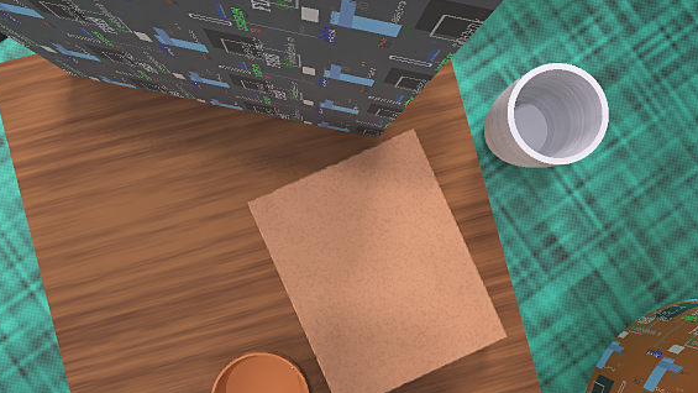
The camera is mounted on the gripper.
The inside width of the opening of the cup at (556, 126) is 42 millimeters.
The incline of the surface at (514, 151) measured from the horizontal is 89°.
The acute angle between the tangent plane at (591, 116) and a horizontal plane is 89°.
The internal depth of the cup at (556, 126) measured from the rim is 53 millimeters.
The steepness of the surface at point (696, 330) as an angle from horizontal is 83°.
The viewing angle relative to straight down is 4°.
